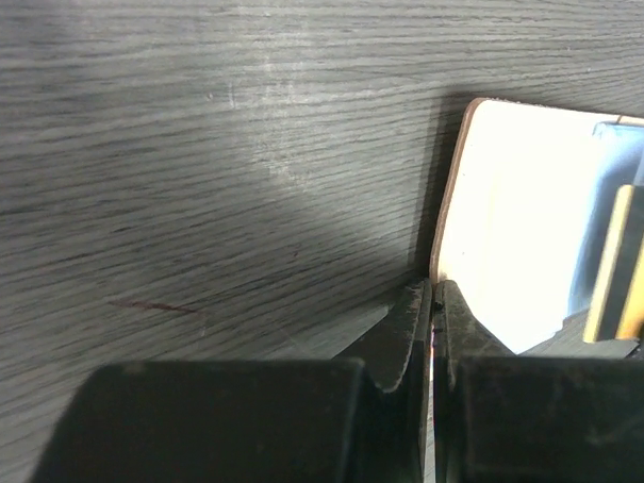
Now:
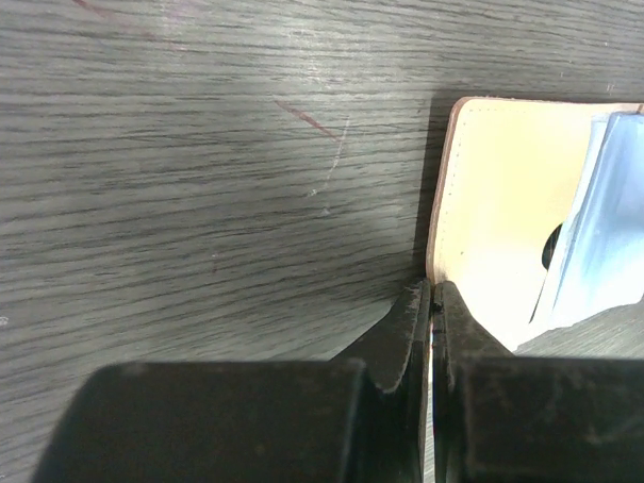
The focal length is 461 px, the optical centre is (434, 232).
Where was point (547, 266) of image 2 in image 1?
hidden
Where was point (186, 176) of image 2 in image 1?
[7, 409]
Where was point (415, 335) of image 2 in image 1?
on the gripper
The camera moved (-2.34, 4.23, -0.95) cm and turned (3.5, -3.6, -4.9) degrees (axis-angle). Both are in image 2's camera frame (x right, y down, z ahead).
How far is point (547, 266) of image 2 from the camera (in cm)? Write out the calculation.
Same point in image 1: hidden, so can't triangulate
Depth ≈ 18.4 cm
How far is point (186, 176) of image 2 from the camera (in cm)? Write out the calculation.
Same point in image 1: (7, 409)
Lens distortion: small
Without the rotation = (7, 409) rotated by (-3.5, 3.6, 4.9) degrees = (35, 396)
Shift in y = 396 - 176 = 220 px
Pixels from centre = 396 - 232 = 164 px
Depth = (focal length × move down - pixels from centre × move ahead) / shift = (461 × 4.23 - 164 × (-0.95)) / 220 = (1950.03 - (-155.8)) / 220 = 2105.83 / 220 = 9.6 cm
